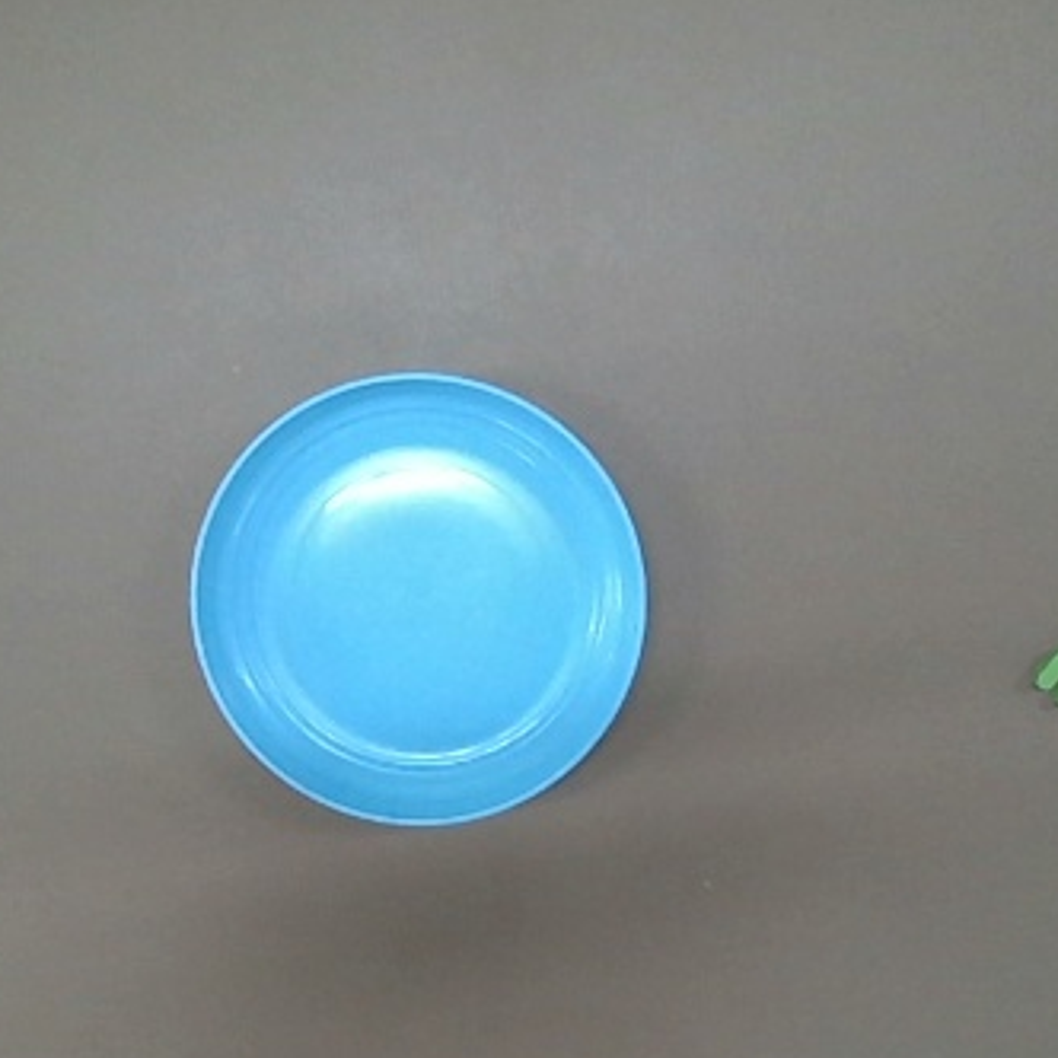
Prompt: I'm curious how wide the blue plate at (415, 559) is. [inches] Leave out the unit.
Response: 7.7

